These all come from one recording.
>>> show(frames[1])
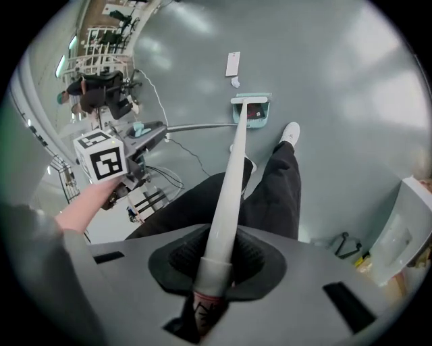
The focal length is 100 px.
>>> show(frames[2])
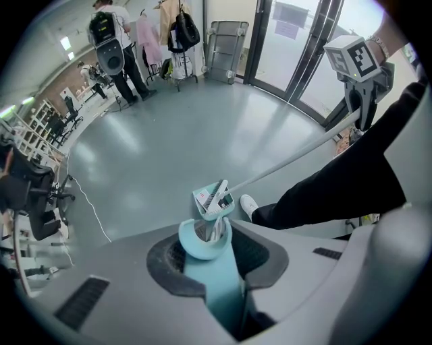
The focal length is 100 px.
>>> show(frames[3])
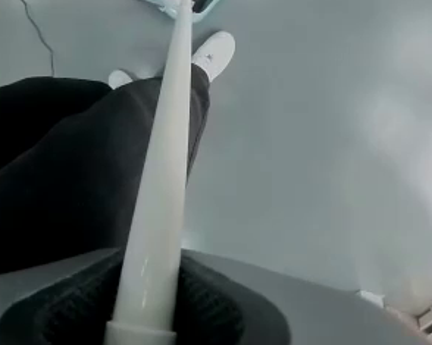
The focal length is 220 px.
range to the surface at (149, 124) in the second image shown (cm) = 106.1
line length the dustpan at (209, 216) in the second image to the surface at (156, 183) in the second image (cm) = 51.7
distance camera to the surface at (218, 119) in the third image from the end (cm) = 83.2
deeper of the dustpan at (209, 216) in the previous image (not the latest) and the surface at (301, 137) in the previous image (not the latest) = surface at (301, 137) in the previous image (not the latest)
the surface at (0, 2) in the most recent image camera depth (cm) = 62.1
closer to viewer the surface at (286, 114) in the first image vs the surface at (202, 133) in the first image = surface at (286, 114) in the first image
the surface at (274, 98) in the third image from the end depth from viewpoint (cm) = 54.4
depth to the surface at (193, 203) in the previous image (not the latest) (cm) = 73.2
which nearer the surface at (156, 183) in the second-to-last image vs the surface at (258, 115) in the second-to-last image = surface at (156, 183) in the second-to-last image
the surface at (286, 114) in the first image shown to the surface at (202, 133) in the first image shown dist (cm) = 74.6
